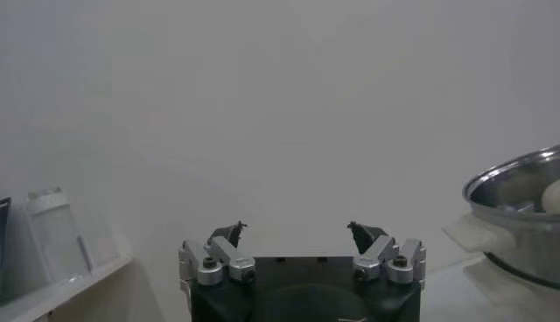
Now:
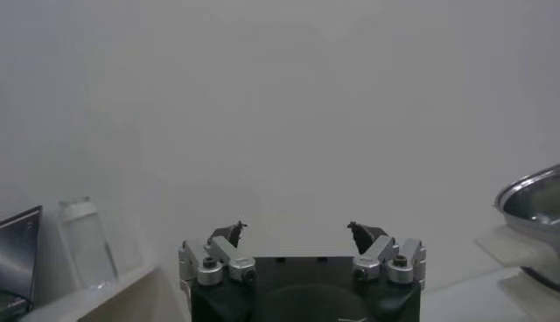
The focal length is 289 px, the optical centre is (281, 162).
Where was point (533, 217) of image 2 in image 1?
[498, 206]
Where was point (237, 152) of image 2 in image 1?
[215, 143]
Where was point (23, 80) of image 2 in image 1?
out of view
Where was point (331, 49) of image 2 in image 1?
[310, 40]
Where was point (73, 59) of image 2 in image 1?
[42, 43]
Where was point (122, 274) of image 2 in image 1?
[96, 267]
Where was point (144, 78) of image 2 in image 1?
[119, 66]
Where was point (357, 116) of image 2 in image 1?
[335, 108]
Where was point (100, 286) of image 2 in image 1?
[72, 279]
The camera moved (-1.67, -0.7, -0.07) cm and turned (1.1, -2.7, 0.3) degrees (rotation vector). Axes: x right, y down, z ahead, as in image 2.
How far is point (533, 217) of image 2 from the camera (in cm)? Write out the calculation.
Same point in image 1: (498, 206)
Lens distortion: small
Without the rotation = (498, 206) rotated by (-1.1, 2.7, -0.3) degrees = (521, 212)
Shift in x = 521 - 533 = -12 px
Pixels from centre = 521 - 281 = 240 px
Depth = (focal length * move right - pixels from centre * move ahead) / shift = (289 * (-1.67) - 240 * (-0.07)) / (-12) = (-482.63 - (-16.8)) / (-12) = -465.83 / (-12) = 38.8 cm
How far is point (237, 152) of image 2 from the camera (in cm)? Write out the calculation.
Same point in image 1: (215, 143)
Lens distortion: small
Without the rotation = (215, 143) rotated by (-1.1, 2.7, -0.3) degrees = (229, 149)
Shift in x = 229 - 237 = -8 px, too small to triangulate
Estimated depth ≈ 63.7 cm
